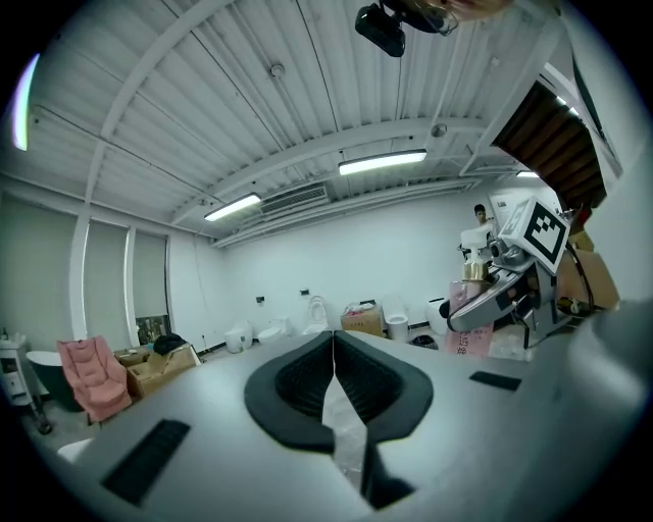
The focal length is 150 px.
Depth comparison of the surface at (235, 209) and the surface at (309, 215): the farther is the surface at (309, 215).
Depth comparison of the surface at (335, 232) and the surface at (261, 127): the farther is the surface at (335, 232).
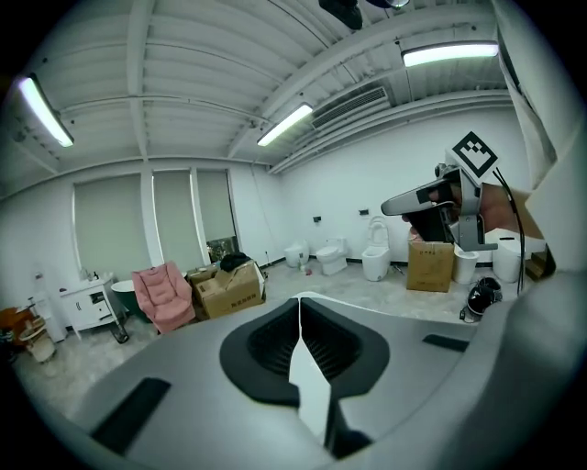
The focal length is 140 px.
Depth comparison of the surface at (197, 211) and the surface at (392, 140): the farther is the surface at (197, 211).
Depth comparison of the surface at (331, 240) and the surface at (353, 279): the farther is the surface at (331, 240).
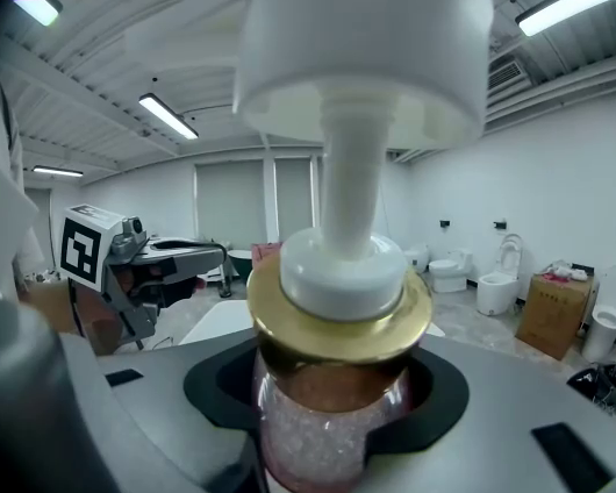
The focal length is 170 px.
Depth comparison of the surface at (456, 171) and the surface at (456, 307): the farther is the surface at (456, 171).
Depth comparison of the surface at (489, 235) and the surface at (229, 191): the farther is the surface at (229, 191).
